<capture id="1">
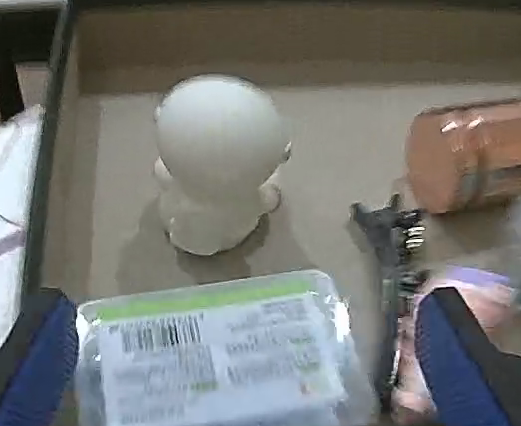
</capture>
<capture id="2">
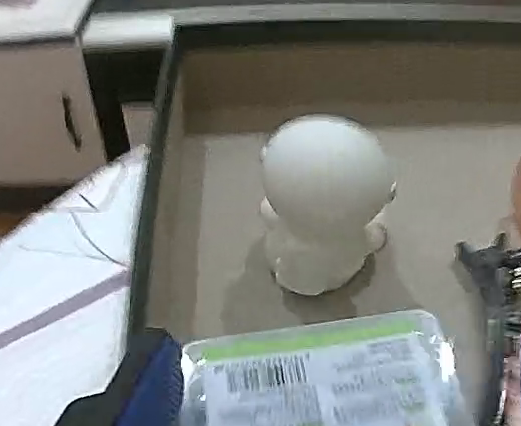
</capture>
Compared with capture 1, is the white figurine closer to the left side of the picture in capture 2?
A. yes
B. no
B. no

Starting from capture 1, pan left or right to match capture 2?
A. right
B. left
B. left

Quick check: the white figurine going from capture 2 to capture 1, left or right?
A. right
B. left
B. left

